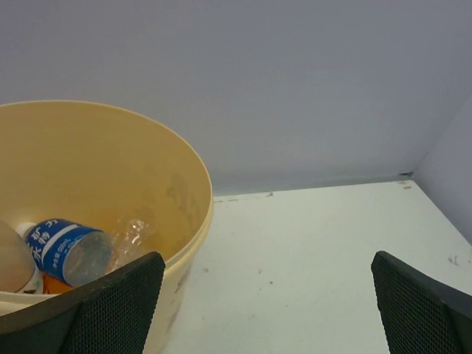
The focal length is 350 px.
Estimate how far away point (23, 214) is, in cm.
39.2
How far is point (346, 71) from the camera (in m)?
0.63
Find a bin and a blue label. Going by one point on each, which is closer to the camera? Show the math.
Bin: at (95, 165), depth ≈ 40.7 cm
Blue label: at (52, 238), depth ≈ 35.9 cm
Depths: 35.9 < 40.7
Closer: blue label
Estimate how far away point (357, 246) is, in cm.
70.7
